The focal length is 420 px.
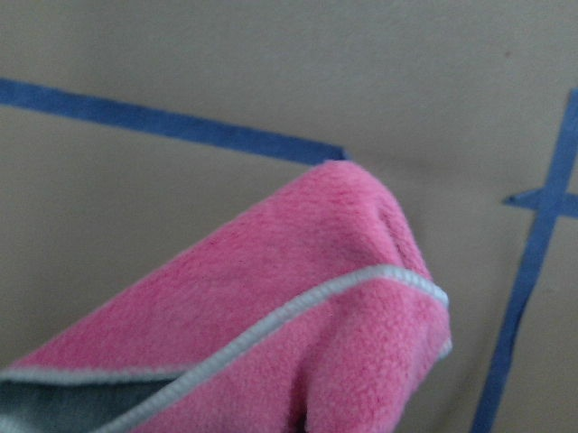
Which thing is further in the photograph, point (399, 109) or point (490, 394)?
point (490, 394)

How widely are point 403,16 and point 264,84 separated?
5.7 centimetres

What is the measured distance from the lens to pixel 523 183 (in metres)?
0.168

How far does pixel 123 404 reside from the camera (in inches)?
5.84

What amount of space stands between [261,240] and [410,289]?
57 millimetres

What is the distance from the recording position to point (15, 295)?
0.541 feet

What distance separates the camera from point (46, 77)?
15.1cm

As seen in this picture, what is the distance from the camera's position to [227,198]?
0.533 ft

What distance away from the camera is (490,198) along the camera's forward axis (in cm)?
16.8

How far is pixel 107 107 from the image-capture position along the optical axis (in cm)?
15.4

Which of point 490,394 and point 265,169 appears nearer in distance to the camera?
point 265,169

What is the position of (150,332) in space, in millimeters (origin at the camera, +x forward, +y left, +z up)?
(154, 52, -43)

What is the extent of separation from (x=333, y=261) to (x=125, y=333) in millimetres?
82

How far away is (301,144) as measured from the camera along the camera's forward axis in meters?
0.160

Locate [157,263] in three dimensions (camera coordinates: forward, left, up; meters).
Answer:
(0.165, 0.052, -0.019)

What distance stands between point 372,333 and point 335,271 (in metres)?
0.026

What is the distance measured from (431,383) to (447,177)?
0.090 meters

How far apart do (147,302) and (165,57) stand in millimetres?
91

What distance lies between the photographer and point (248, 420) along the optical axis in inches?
5.60

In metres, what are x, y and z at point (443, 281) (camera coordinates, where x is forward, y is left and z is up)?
(0.174, -0.064, -0.028)

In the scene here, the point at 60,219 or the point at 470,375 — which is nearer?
the point at 60,219
